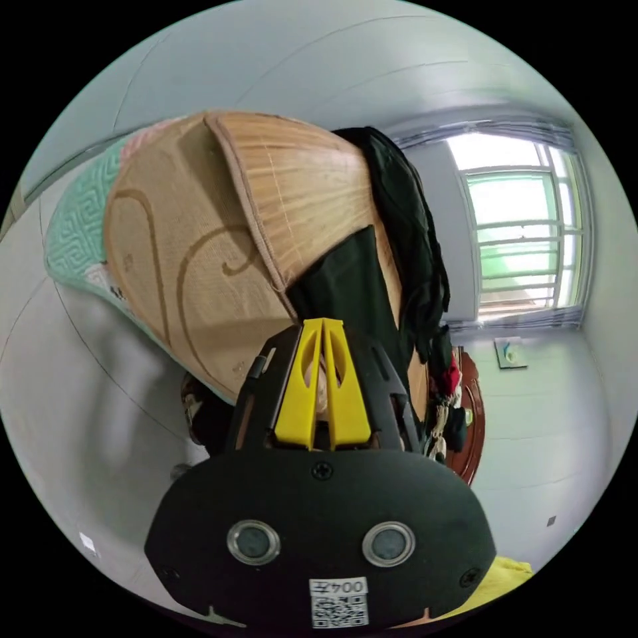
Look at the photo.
Which is nearer in depth, the spot at <334, 244> or the spot at <178, 254>?
1) the spot at <178, 254> 2) the spot at <334, 244>
1)
I want to know how far the spot at <411, 282> is from the camera.
1) 0.335 metres 2) 0.679 metres 3) 0.966 metres 4) 0.477 metres
2)
Which lies at a shorter distance from the camera: the spot at <369, 169> or the spot at <220, 228>?
1) the spot at <369, 169> 2) the spot at <220, 228>
2)
Give me the depth of the spot at <201, 292>.
1) 0.182 metres 2) 0.336 metres 3) 0.622 metres
1)
So how far is the spot at <252, 311> from the spot at <201, 292>?
1) 0.062 metres 2) 0.036 metres
1)
